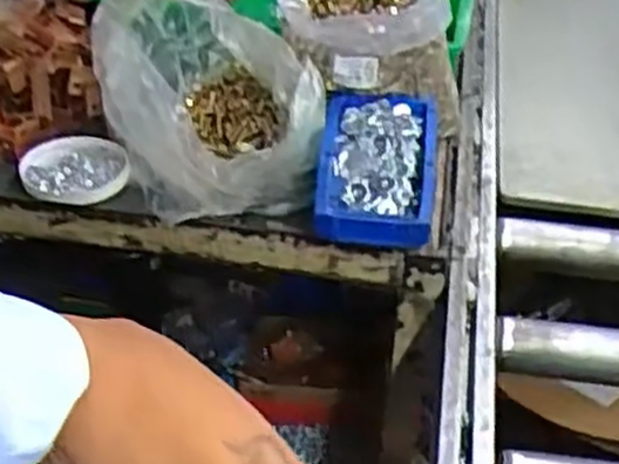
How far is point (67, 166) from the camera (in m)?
0.810
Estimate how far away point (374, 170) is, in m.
0.762
